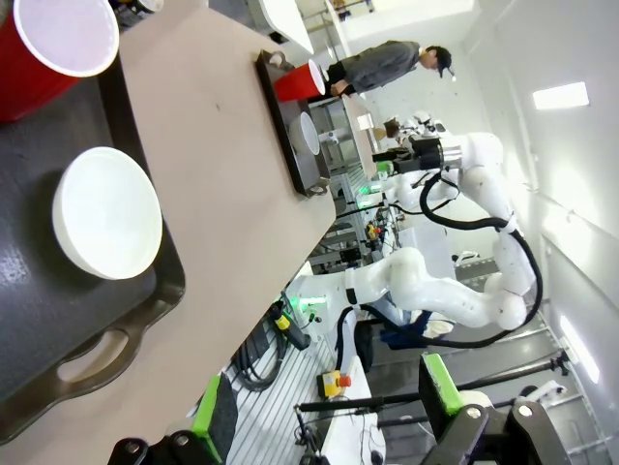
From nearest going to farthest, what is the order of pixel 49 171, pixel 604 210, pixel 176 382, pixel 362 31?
1. pixel 49 171
2. pixel 176 382
3. pixel 604 210
4. pixel 362 31

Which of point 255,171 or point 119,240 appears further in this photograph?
point 255,171

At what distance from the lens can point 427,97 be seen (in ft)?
14.077

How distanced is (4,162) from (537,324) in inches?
207.21

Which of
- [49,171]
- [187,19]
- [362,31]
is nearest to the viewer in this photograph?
[49,171]

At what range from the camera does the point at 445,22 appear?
3.376 m

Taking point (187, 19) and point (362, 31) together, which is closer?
point (187, 19)

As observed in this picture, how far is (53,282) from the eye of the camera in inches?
9.92

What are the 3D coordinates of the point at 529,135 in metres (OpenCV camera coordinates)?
(2.639, -1.214, 3.348)

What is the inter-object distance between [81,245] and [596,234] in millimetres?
3817

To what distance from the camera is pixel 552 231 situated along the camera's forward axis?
3.390 metres

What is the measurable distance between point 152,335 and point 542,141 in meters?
4.136

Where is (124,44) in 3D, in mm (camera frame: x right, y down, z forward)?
(-238, -262, 377)

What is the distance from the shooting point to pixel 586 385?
2.788m

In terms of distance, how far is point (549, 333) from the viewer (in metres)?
3.785

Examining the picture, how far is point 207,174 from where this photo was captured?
1.752 ft

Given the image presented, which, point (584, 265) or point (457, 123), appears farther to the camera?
point (457, 123)

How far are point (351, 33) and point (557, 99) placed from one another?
2.350 meters

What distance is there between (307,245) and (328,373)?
570 mm

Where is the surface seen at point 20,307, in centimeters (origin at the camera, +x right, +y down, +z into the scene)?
(-22.6, 5.4, 21.4)

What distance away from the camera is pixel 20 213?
8.93 inches

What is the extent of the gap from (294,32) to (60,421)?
150.6cm

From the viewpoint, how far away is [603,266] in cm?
249.9
